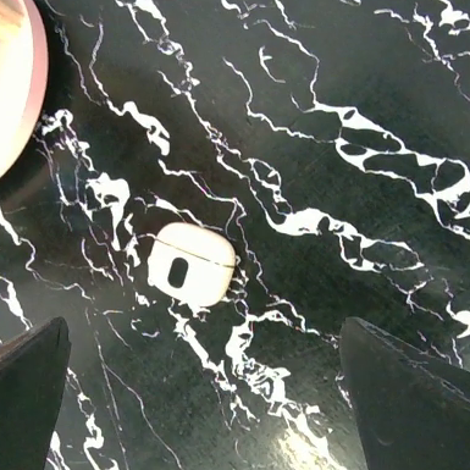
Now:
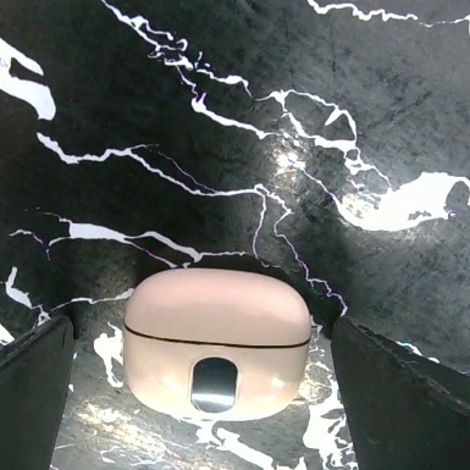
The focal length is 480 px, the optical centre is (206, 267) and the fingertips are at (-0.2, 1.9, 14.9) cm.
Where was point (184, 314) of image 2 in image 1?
[178, 236]
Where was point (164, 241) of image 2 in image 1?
[190, 215]
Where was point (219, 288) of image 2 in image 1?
[197, 232]
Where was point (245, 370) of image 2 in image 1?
[192, 267]
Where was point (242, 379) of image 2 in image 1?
[189, 271]
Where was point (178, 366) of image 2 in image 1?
[167, 258]
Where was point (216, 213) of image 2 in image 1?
[214, 207]
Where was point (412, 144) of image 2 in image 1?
[304, 193]
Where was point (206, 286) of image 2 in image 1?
[194, 230]
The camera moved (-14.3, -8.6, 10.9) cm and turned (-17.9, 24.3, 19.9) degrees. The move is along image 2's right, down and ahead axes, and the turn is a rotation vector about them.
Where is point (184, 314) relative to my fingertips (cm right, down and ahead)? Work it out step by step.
In image 1: (178, 236)
Lens distortion: small
Corrected for the turn = (178, 236) rotated by (17.9, -24.3, -19.9) degrees = (-95, 118)
Disparity in x = -95 - 184 = -279 px
Pixels from centre = -95 - 206 = -301 px
Depth = (focal length * move right - pixels from centre * move ahead) / disparity = (480 * (-14.3) - (-301) * 10.9) / (-279) = (-6864 - (-3280.9)) / (-279) = -3583.1 / (-279) = 12.8 cm
Right of the camera = (x - centre x) * depth / focal length = (184 - 206) * 12.8 / 480 = -0.6 cm
Down from the camera = (y - centre y) * depth / focal length = (314 - 267) * 12.8 / 480 = 1.3 cm
From the fingertips = (right, down, depth) - fingertips = (-0.6, 1.3, 12.8) - (-0.2, 1.9, 14.9) = (-0.4, -0.6, -2.1) cm
Between the fingers? no
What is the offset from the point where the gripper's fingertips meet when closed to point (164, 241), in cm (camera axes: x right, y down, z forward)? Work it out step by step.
In image 1: (190, 215)
Lens distortion: small
Corrected for the turn = (190, 215) rotated by (17.9, -24.3, -19.9) degrees = (-92, 87)
Disparity in x = -92 - 164 = -256 px
Pixels from centre = -92 - 206 = -298 px
Depth = (focal length * move right - pixels from centre * move ahead) / disparity = (480 * (-14.3) - (-298) * 10.9) / (-256) = (-6864 - (-3248.2)) / (-256) = -3615.8 / (-256) = 14.1 cm
Right of the camera = (x - centre x) * depth / focal length = (164 - 206) * 14.1 / 480 = -1.2 cm
Down from the camera = (y - centre y) * depth / focal length = (241 - 267) * 14.1 / 480 = -0.8 cm
From the fingertips = (right, down, depth) - fingertips = (-1.2, -0.8, 14.1) - (-0.2, 1.9, 14.9) = (-1.0, -2.7, -0.8) cm
Between the fingers? no
